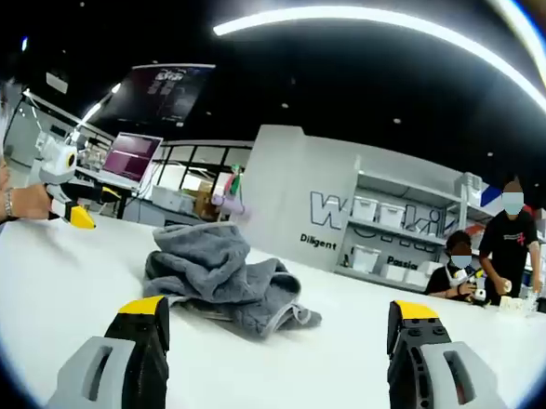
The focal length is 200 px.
Input: Are the camera and pixel x=185, y=186 separated by more than 22 feet? Return JSON.
Output: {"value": false}
Input: how far pixel x=299, y=278 from pixel x=185, y=186
I need it in feet. A rough figure will do. Return JSON.
Output: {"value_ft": 15}
Input: Guess how far pixel x=299, y=278 is from the lens. I need it in feet. A rough figure will do. Return JSON.
Output: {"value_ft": 2}
Input: Find the depth of pixel x=237, y=219. I need it in feet. A rough figure will do. Return JSON.
Output: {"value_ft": 10}
